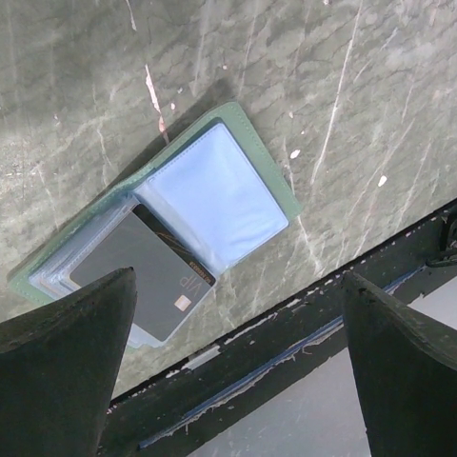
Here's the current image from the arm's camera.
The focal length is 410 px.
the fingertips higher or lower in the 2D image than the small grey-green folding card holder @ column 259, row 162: lower
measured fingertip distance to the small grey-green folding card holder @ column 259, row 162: 118 millimeters
